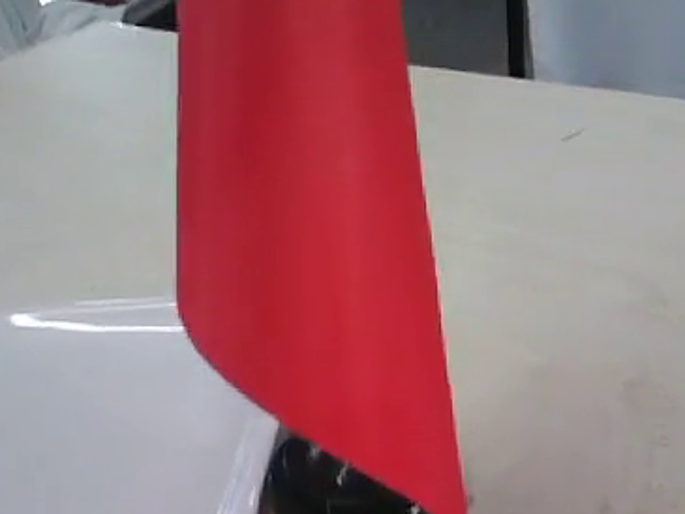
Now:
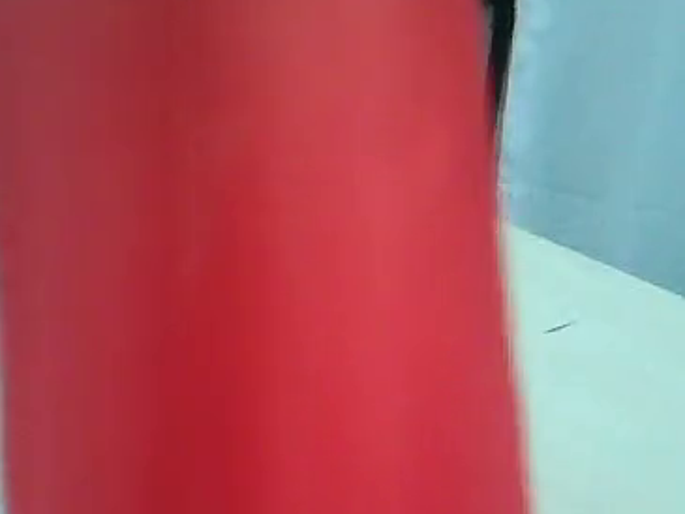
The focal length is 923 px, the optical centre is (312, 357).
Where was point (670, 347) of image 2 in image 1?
[667, 131]
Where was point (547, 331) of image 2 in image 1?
[565, 140]
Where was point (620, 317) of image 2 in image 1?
[625, 121]
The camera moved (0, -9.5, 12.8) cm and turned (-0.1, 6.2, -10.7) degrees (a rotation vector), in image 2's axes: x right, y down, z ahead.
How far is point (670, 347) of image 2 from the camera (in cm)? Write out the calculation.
Same point in image 1: (667, 131)
Lens distortion: small
Without the rotation = (667, 131) rotated by (0.1, -6.2, 10.7) degrees = (591, 196)
Shift in y = 196 - 347 = -151 px
Pixels from centre = 196 - 357 = -161 px
Depth = (focal length · move down - pixels from centre · move ahead) / shift = (923 · (-9.5) - (-161) · 12.8) / (-151) = (-8768.5 - (-2060.8)) / (-151) = -6707.7 / (-151) = 44.4 cm
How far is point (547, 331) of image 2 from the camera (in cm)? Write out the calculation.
Same point in image 1: (565, 140)
Lens distortion: small
Without the rotation = (565, 140) rotated by (0.1, -6.2, 10.7) degrees = (496, 184)
Shift in y = 184 - 331 = -147 px
Pixels from centre = 184 - 357 = -173 px
Depth = (focal length · move down - pixels from centre · move ahead) / shift = (923 · (-9.5) - (-173) · 12.8) / (-147) = (-8768.5 - (-2214.4)) / (-147) = -6554.1 / (-147) = 44.6 cm
